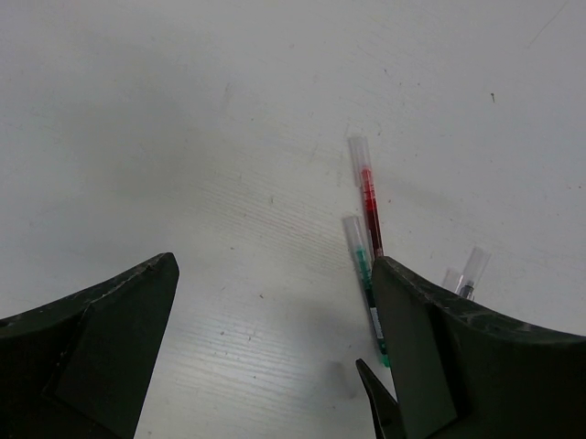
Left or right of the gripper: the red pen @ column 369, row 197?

Right.

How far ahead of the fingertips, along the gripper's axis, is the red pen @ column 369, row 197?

14.1 centimetres.

